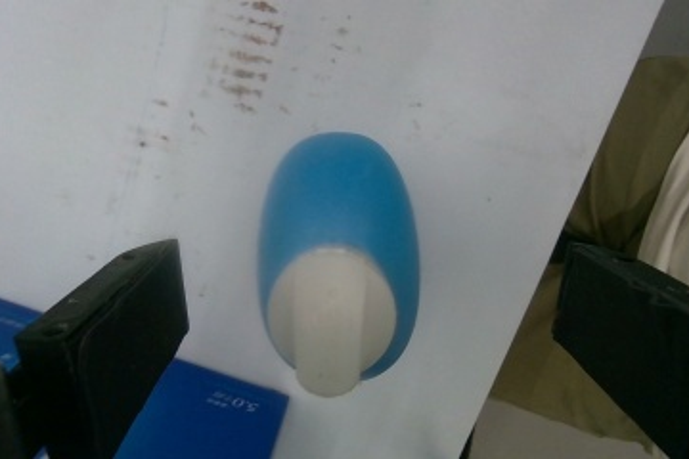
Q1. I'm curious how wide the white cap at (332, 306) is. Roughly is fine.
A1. Roughly 3 centimetres.

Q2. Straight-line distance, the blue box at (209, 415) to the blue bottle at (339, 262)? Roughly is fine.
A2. Roughly 21 centimetres.

